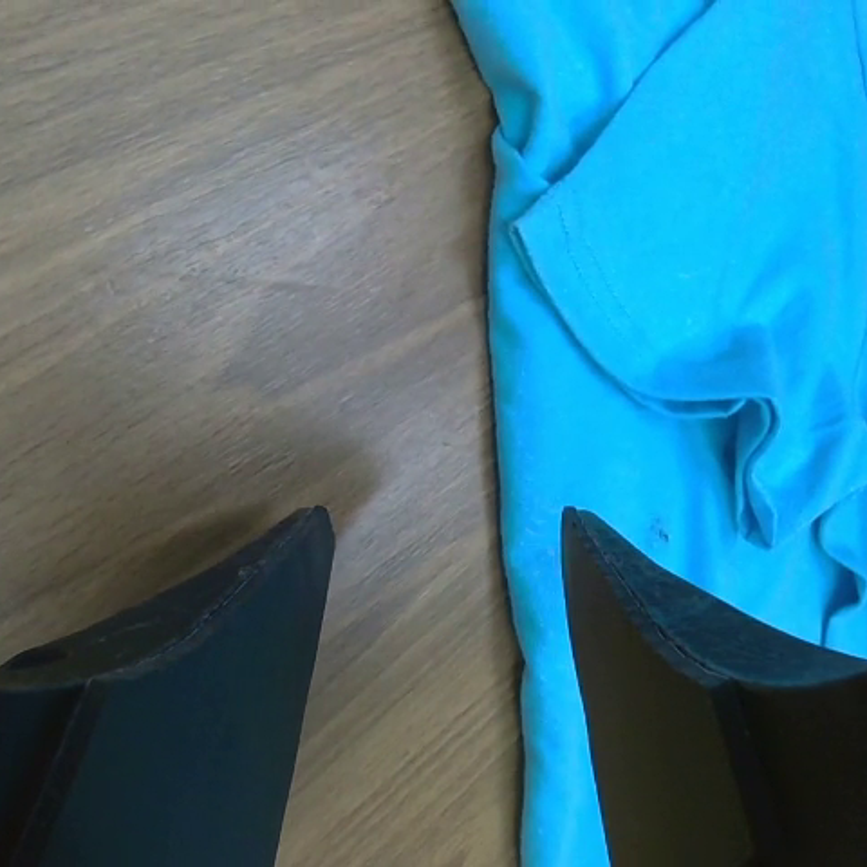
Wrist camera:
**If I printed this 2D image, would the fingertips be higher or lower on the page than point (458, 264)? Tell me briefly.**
In the 2D image, the fingertips appear lower than point (458, 264).

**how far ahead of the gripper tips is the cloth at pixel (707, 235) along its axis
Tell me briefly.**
About 9.7cm along the axis.

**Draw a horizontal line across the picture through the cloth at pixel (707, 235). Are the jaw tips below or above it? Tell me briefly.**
The jaw tips appear below the cloth at pixel (707, 235) in the picture.

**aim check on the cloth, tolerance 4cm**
No

